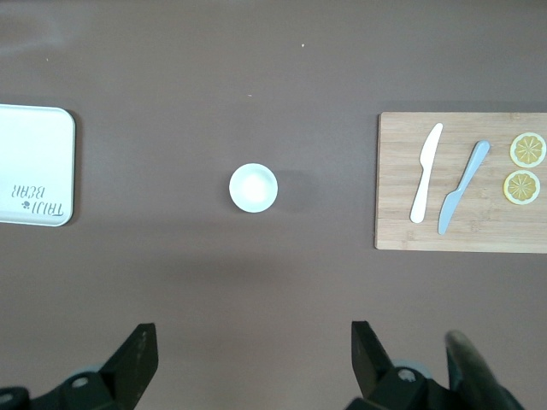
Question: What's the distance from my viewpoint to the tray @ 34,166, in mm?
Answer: I'd say 618 mm.

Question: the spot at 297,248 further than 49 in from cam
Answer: no

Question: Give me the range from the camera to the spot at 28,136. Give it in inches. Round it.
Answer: It's 24 in away.

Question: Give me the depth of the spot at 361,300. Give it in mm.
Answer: 601 mm, roughly.

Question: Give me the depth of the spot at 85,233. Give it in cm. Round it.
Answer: Estimated at 62 cm.

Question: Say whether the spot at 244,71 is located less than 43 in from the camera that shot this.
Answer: yes

